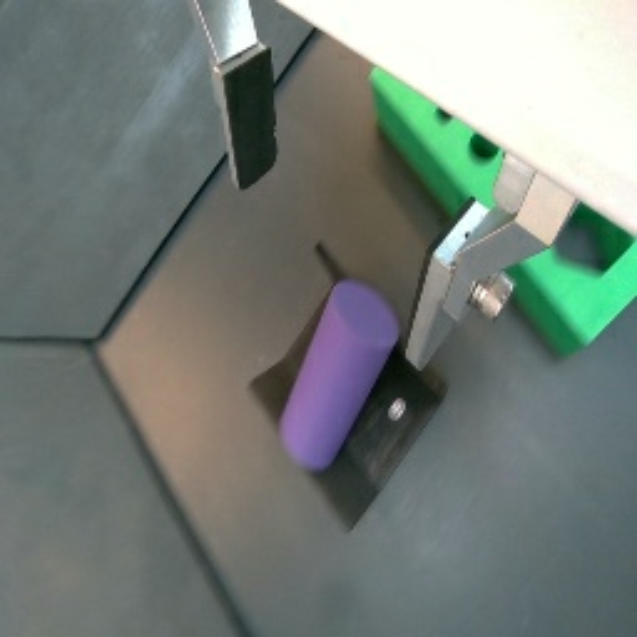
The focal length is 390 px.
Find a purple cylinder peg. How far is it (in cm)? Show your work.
Location: (357, 329)
Edge pixels: (305, 361), (368, 393)
Size in pixels = √((368 − 305)² + (393 − 361)²) = 71 px
Physical size ≈ 4.5 cm
Distance from the camera = focal length × physical size ÷ size in pixels = 390 × 4.5 ÷ 71 = 24.7 cm
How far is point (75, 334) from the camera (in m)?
0.413
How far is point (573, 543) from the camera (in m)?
0.274
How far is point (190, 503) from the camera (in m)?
0.362
